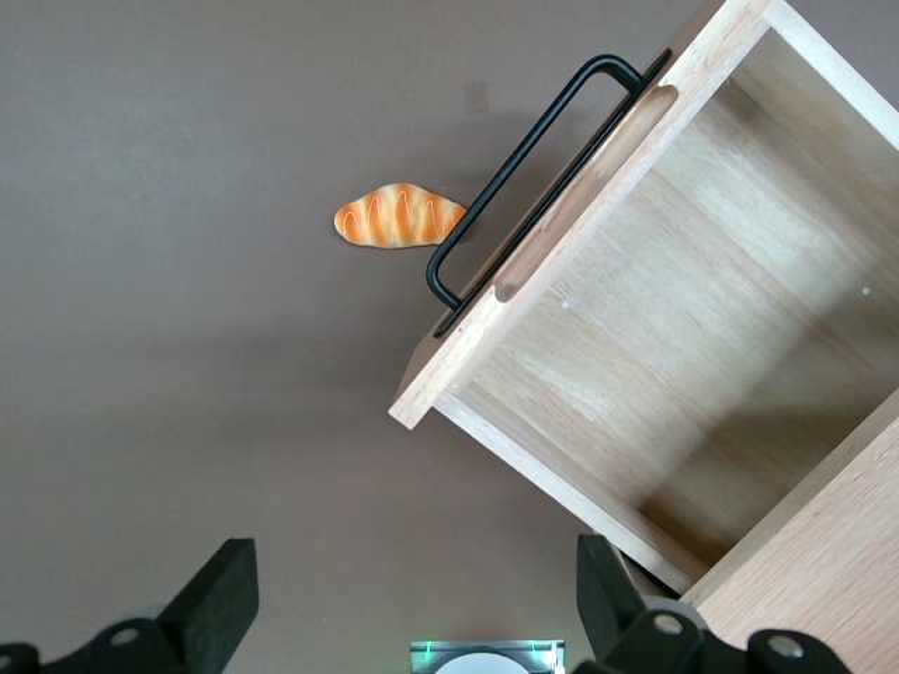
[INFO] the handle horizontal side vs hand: right
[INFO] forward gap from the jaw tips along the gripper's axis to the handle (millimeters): 164
